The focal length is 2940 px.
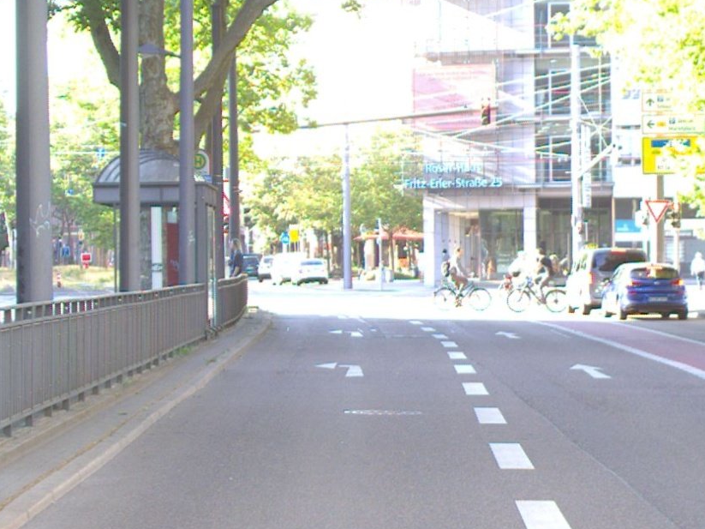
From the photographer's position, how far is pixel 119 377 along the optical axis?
2801 cm

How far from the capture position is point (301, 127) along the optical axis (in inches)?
2997

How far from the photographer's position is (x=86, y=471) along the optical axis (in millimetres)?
20455

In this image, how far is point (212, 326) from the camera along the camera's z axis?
43.4 meters

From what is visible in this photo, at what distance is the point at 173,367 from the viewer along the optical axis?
1407 inches

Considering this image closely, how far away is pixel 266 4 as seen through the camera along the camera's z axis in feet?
218

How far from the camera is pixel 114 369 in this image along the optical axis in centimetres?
2775
